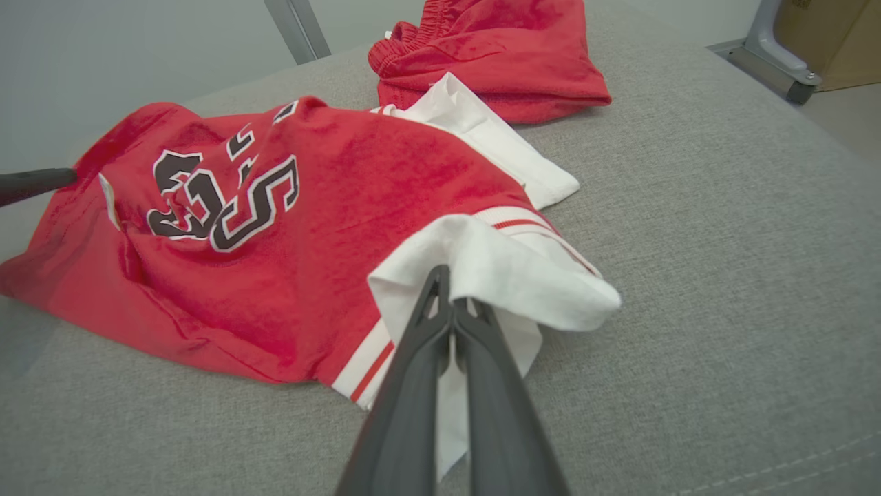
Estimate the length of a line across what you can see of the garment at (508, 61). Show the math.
Physical size ≈ 14.2 cm
Edge pixels: (368, 61), (590, 61)
Apparent size = 590 − 368 = 222 px
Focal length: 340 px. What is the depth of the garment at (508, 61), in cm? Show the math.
Depth = focal length × physical size ÷ apparent size = 340 × 14.2 ÷ 222 = 21.7 cm
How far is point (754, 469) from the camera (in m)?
0.111
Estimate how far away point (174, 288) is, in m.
0.173
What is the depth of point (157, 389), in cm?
16.1
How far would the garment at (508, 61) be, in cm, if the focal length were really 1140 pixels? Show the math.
Depth = focal length × physical size ÷ apparent size = 1140 × 14.2 ÷ 222 = 72.9 cm
